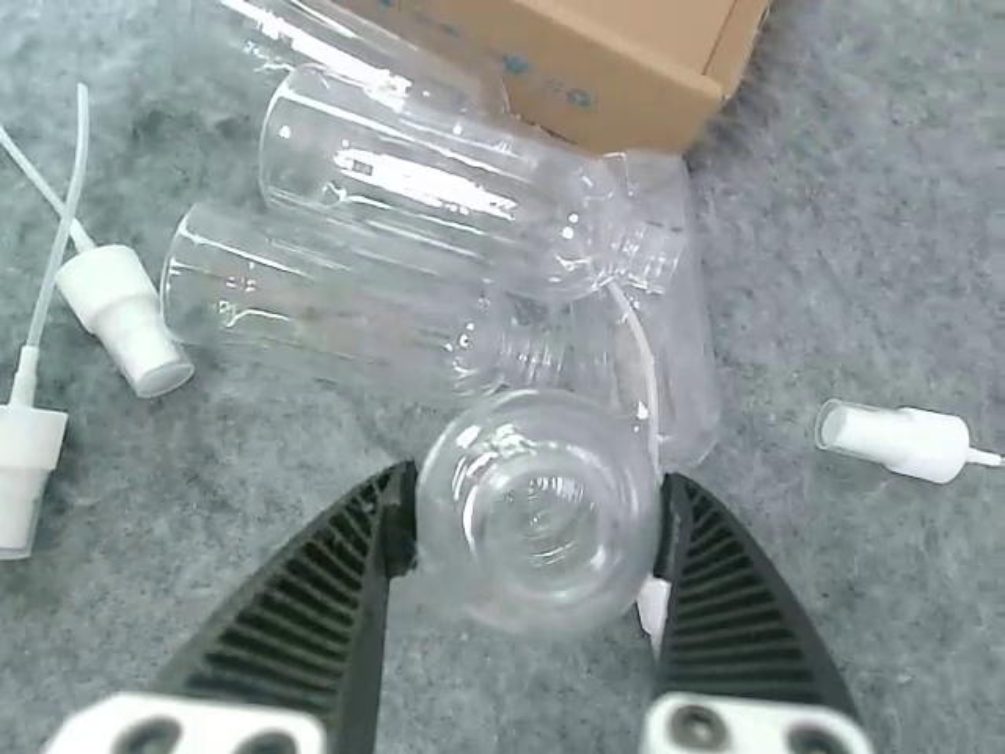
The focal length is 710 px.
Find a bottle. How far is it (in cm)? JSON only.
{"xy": [288, 294], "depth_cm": 22.9}
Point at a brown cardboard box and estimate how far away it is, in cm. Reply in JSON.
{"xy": [625, 74], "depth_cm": 21.1}
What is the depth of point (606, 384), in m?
0.24
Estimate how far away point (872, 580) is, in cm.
23.5
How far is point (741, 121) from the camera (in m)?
0.27
